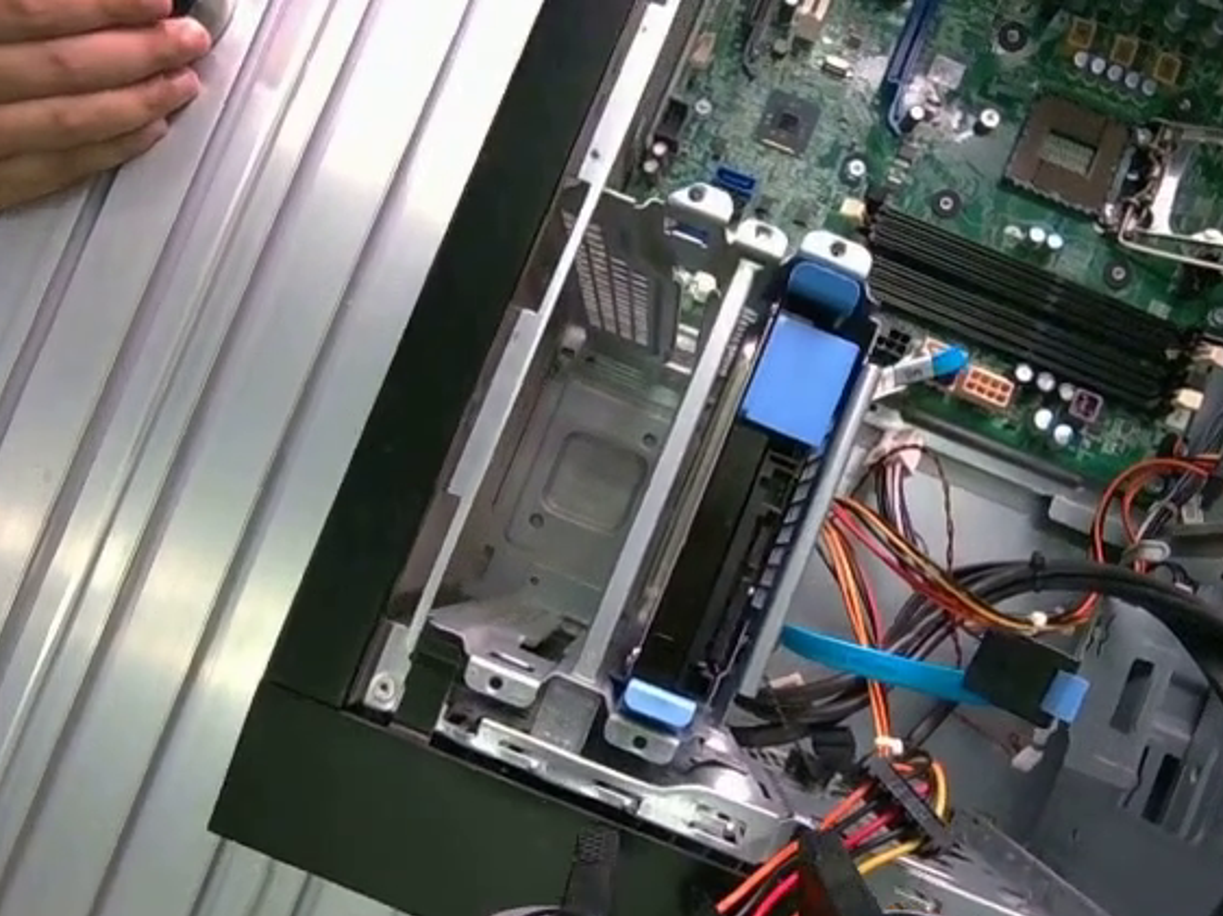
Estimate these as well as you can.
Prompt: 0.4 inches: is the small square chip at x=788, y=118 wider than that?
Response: Yep.

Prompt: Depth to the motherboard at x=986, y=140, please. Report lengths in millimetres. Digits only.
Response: 352

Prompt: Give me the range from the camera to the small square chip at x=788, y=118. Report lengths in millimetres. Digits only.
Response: 350

